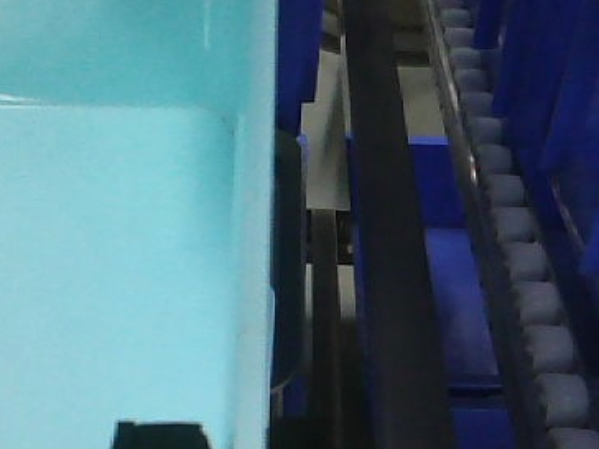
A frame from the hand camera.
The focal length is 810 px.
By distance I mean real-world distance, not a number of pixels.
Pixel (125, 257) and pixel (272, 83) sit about 94 mm from each other.
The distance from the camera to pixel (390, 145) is 565 mm.
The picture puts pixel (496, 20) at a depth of 664 mm.
